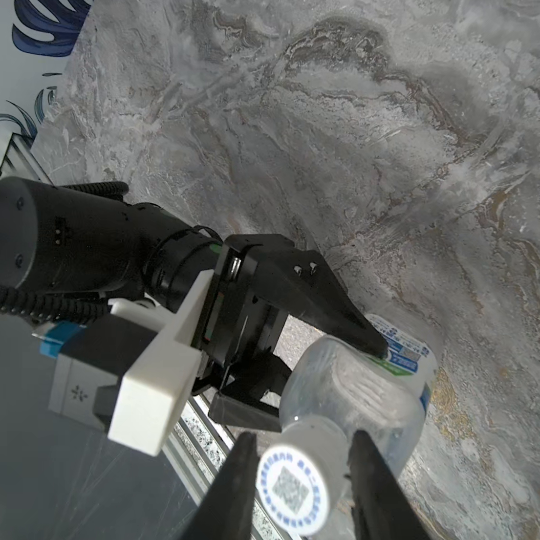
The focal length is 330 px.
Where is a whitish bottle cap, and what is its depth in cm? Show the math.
Pixel: (301, 468)
Edge pixels: (266, 451), (341, 495)
Apparent span = √((341 - 266)² + (495 - 451)²) = 87 px
Real span ≈ 2.7 cm
Distance from the camera = focal length × real span / apparent span = 330 × 2.7 / 87 = 10.2 cm
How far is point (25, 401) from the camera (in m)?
0.52
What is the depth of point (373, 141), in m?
0.31
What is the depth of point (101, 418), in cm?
12.2
